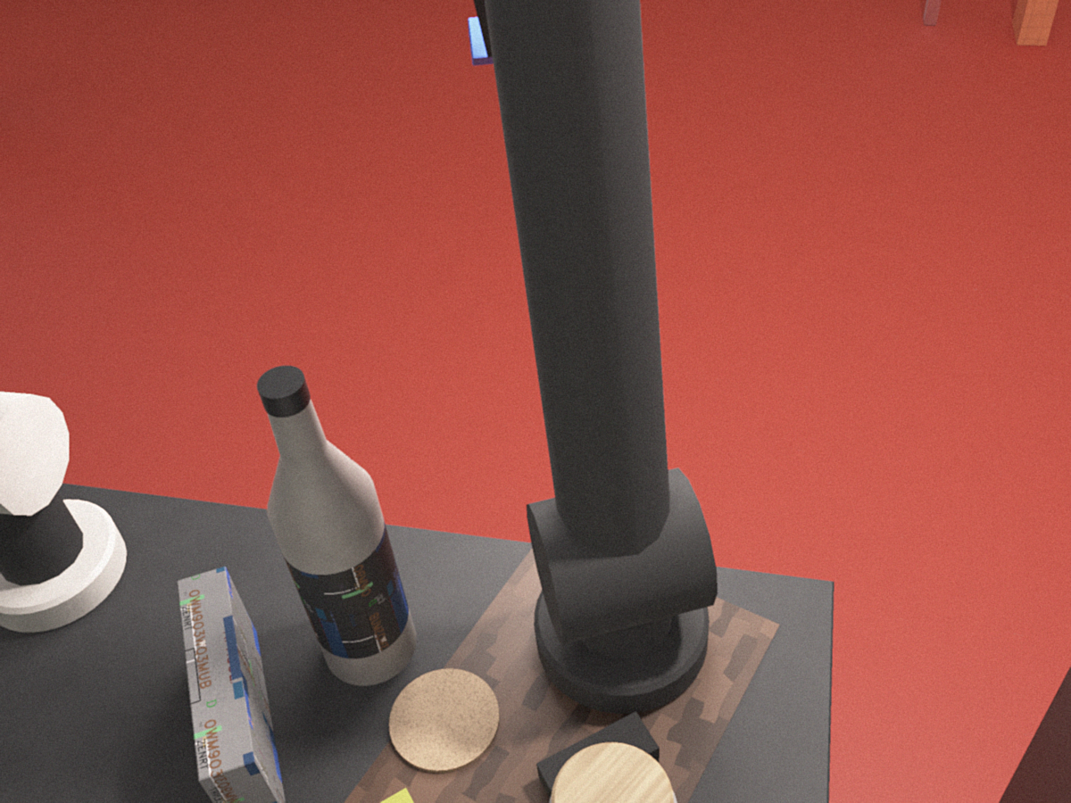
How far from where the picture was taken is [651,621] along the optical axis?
777 mm

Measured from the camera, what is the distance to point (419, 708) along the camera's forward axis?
0.82 metres

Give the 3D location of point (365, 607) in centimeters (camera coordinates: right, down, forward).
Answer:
(-12.5, 15.1, 77.3)

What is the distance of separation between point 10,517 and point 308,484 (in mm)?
308

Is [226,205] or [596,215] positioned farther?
[226,205]

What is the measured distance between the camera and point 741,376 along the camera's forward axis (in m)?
2.01

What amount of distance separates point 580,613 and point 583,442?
132 millimetres

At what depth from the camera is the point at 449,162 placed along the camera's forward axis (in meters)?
2.63

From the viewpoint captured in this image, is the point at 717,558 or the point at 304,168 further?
the point at 304,168

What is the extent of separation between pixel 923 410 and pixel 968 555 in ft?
1.06

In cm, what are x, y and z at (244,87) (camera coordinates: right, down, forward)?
(-82.5, -89.1, 299.3)

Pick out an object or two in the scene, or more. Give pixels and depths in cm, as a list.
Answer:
- box (228, 693): 73.9 cm

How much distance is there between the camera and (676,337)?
2103 mm

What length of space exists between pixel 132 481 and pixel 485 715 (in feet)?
4.37

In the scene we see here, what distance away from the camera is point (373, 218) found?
2482 mm

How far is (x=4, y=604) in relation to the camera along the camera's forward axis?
884mm

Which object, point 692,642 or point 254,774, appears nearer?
point 254,774

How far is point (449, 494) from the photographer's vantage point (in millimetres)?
1856
